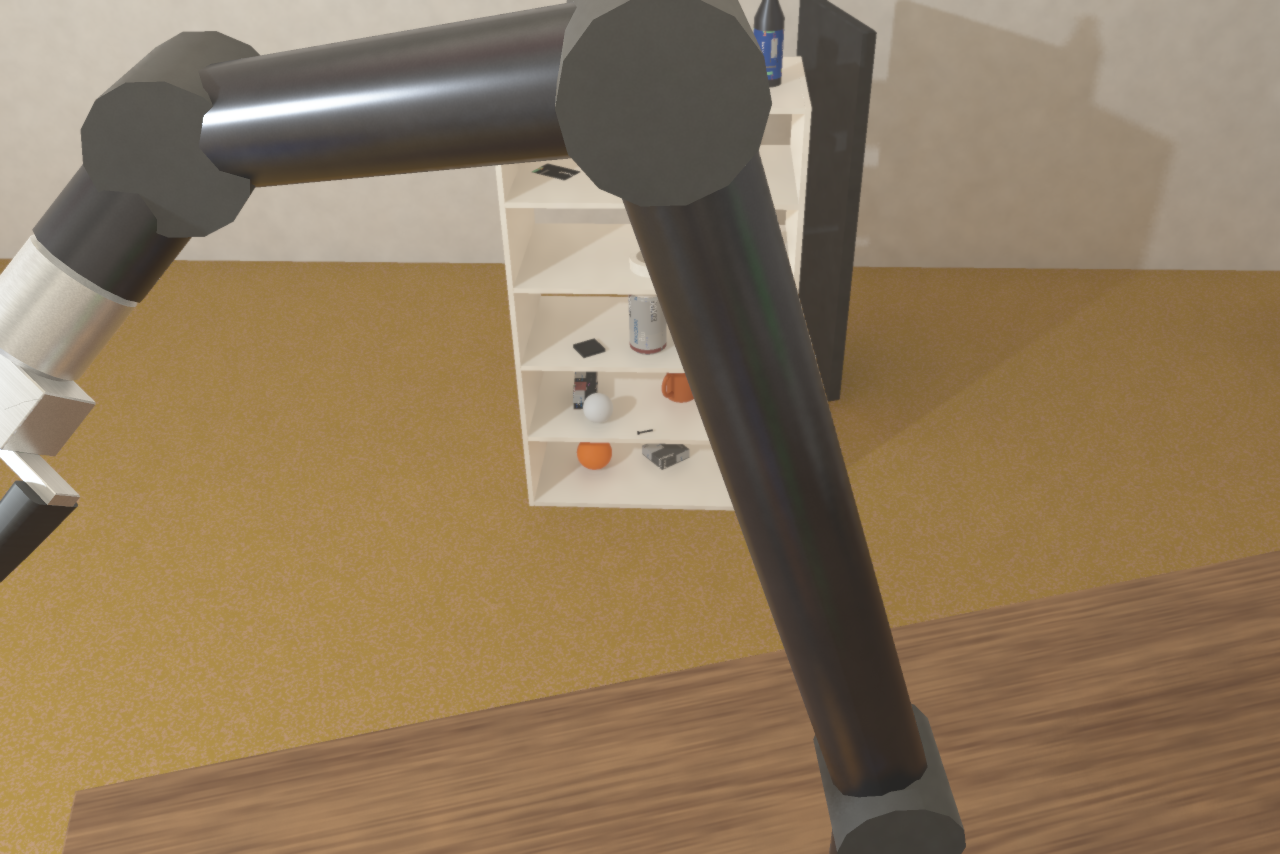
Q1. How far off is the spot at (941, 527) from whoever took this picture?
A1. 2400 mm.

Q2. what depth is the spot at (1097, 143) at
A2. 3175 mm.

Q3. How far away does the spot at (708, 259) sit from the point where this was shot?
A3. 358 mm.

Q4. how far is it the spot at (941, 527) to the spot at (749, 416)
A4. 2111 mm.

